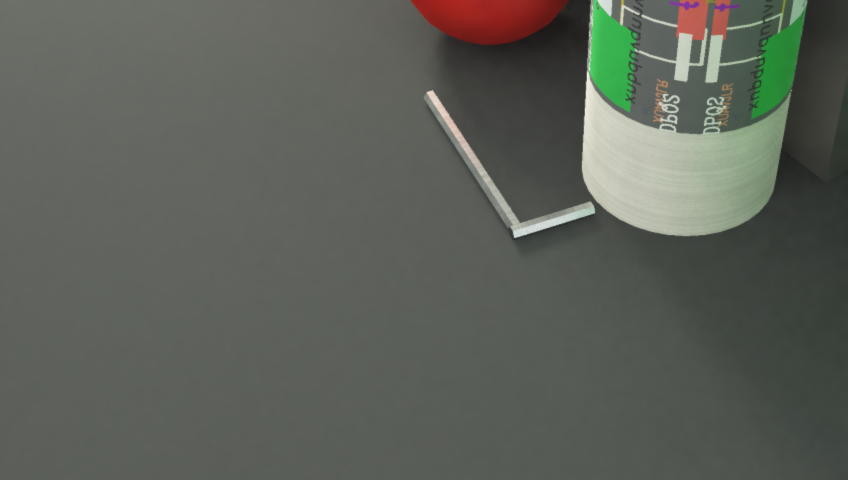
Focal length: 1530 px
Q1. How far is the hex key at (492, 189) located from the spot at (745, 212) (inches)?
A1. Around 3.0 inches.

Q2. So how far away from us is the spot at (579, 57) in this picture (inches)?
A2. Around 20.5 inches.

Q3. Which is farther away in this picture, the spot at (574, 43) or the spot at (610, 142)?
A3. The spot at (574, 43).

Q4. does the spot at (576, 67) sit closer to the lens than the spot at (731, 18) does
Reply YES or NO.
A4. NO.

Q5. Depth to the hex key at (492, 189), please. Report lengths in inches.
A5. Around 18.5 inches.

Q6. what's the real distance the spot at (610, 142) to the spot at (576, 67)
Report lengths in inches.
A6. Around 3.0 inches.

Q7. If I drew a straight line from the spot at (579, 57) to the spot at (493, 33), how long would it be (inches)?
A7. Around 1.4 inches.

Q8. Work out how far the spot at (493, 33) is from the camera's viewpoint. Report lengths in inches.
A8. Around 19.9 inches.

